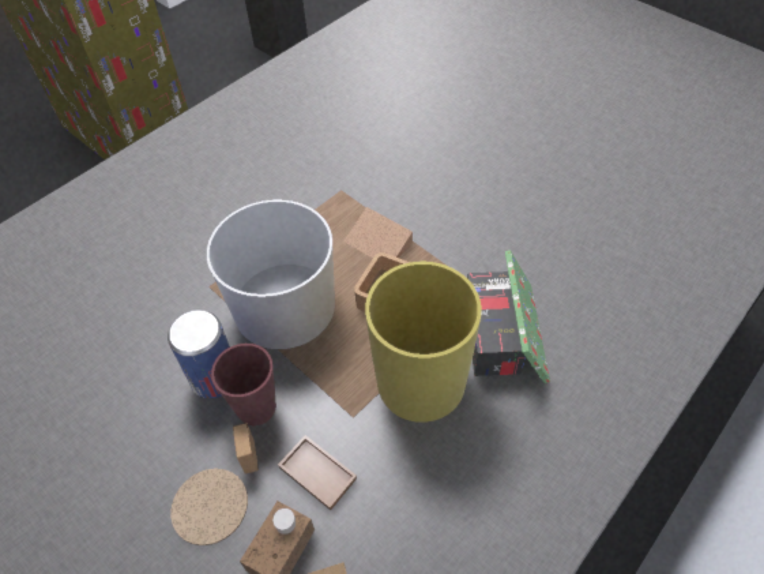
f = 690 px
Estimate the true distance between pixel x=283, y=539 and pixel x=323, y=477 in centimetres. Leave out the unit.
9.9

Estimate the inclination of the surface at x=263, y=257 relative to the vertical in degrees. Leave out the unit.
3

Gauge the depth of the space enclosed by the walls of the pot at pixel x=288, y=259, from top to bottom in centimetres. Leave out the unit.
13.4

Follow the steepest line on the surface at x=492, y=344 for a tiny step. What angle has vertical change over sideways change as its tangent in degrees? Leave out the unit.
0

